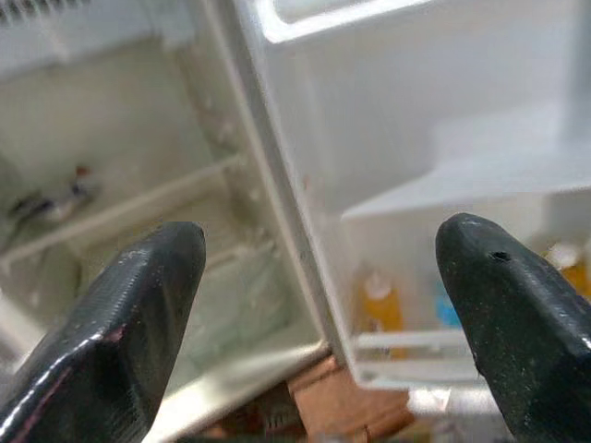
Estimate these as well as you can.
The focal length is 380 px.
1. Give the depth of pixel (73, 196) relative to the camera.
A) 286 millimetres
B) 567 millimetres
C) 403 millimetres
B) 567 millimetres
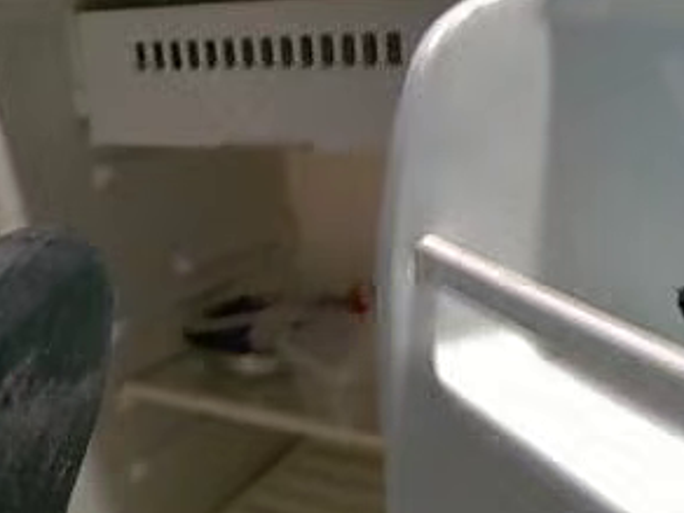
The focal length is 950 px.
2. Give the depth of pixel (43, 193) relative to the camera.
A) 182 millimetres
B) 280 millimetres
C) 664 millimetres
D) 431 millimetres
C) 664 millimetres
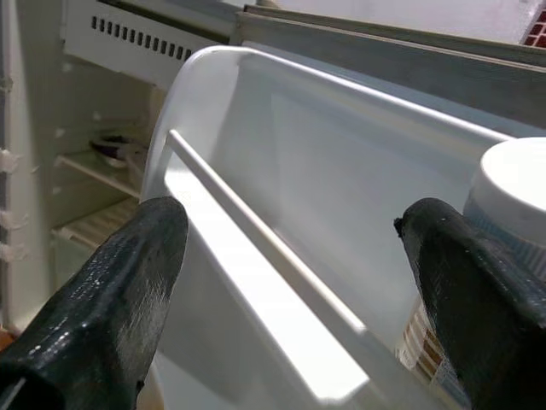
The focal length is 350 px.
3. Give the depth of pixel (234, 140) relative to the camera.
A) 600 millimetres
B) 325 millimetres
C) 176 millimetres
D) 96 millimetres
B) 325 millimetres
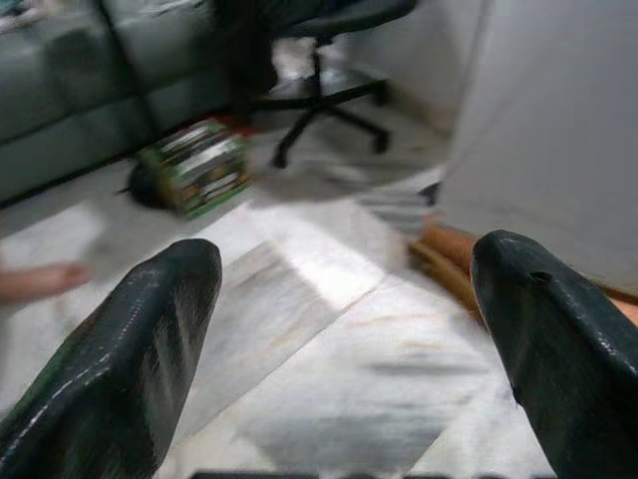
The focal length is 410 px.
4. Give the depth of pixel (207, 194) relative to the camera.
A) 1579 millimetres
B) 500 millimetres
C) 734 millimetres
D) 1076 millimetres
D) 1076 millimetres
